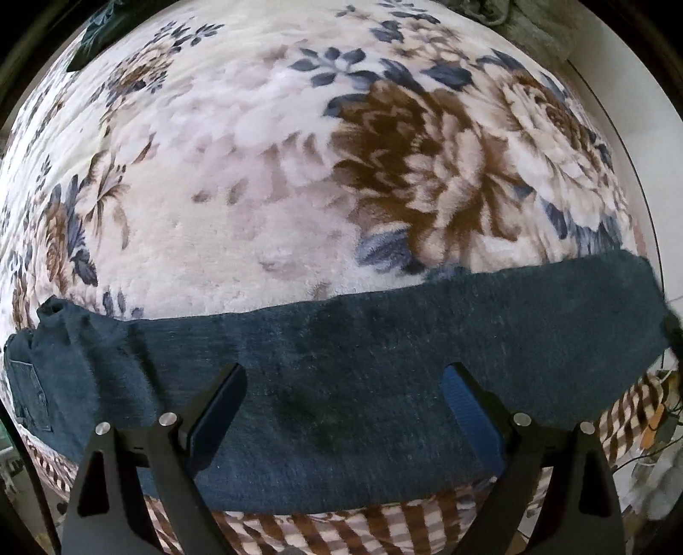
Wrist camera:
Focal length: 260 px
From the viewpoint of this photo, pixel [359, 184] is 15.4 cm away.
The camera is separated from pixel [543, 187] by 15.5 cm.
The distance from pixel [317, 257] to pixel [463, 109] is 17.1 cm.
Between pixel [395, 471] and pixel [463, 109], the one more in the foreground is pixel [395, 471].
